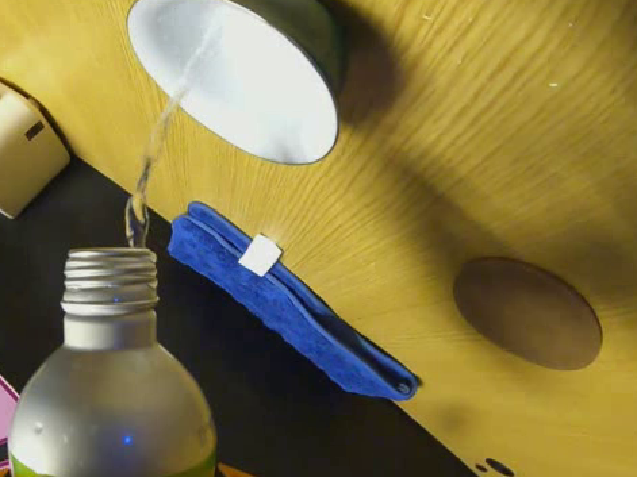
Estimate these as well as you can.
What's the depth to the spot at (19, 66)?
a: 5.6 centimetres
b: 10.6 centimetres
c: 19.9 centimetres
d: 37.5 centimetres
=> d: 37.5 centimetres
What's the depth to the spot at (218, 315)?
a: 25.4 centimetres
b: 54.0 centimetres
=> b: 54.0 centimetres
What's the depth to the spot at (180, 326)?
a: 51.9 centimetres
b: 29.4 centimetres
c: 9.5 centimetres
d: 16.7 centimetres
=> a: 51.9 centimetres
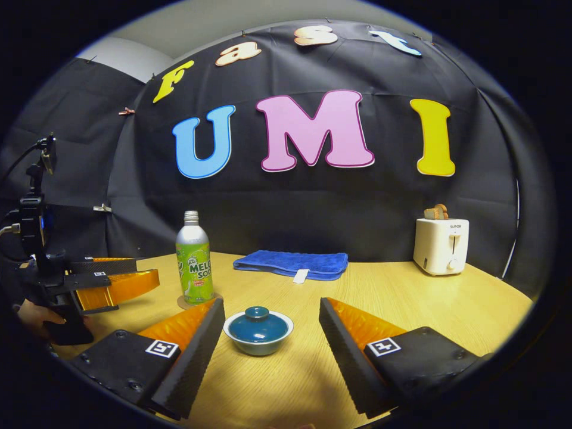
What's the depth to the dark blue lid at (258, 323)?
a: 18.0 centimetres
b: 11.8 centimetres
c: 27.5 centimetres
=> a: 18.0 centimetres
What's the depth to the bottle at (194, 258)?
a: 28.9 centimetres
b: 114.0 centimetres
c: 57.4 centimetres
=> a: 28.9 centimetres
What's the depth to the folded blue towel at (294, 264)?
a: 102.1 centimetres
b: 58.5 centimetres
=> b: 58.5 centimetres
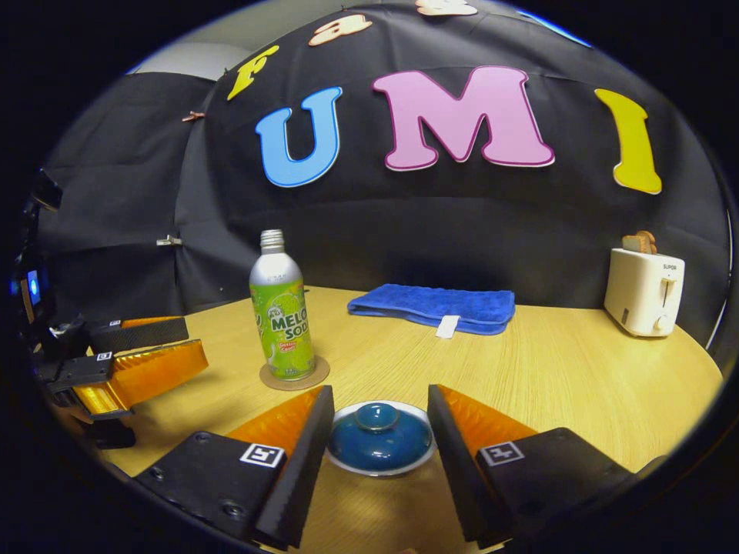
What's the depth to the teacup lid at (379, 442)?
a: 6.7 centimetres
b: 9.9 centimetres
=> b: 9.9 centimetres
What's the depth to the spot at (390, 369)?
a: 16.7 centimetres
b: 8.9 centimetres
c: 31.4 centimetres
=> c: 31.4 centimetres
What's the depth to the spot at (504, 309)?
a: 43.6 centimetres
b: 77.9 centimetres
=> a: 43.6 centimetres
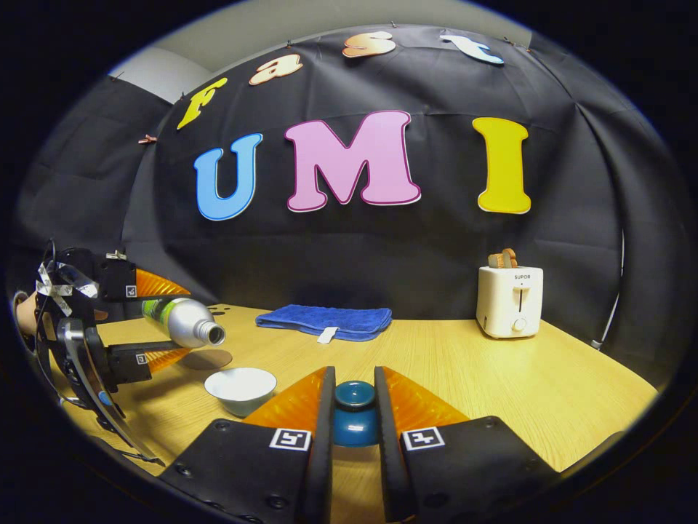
What's the depth to the white toaster at (509, 300)?
a: 78.1 centimetres
b: 169.7 centimetres
c: 36.0 centimetres
=> c: 36.0 centimetres
What's the depth to the folded blue cloth at (325, 321)?
a: 60.8 centimetres
b: 292.1 centimetres
c: 27.7 centimetres
d: 133.2 centimetres
=> a: 60.8 centimetres
What's the depth to the spot at (470, 270)?
a: 171.9 centimetres
b: 56.1 centimetres
c: 98.2 centimetres
=> b: 56.1 centimetres
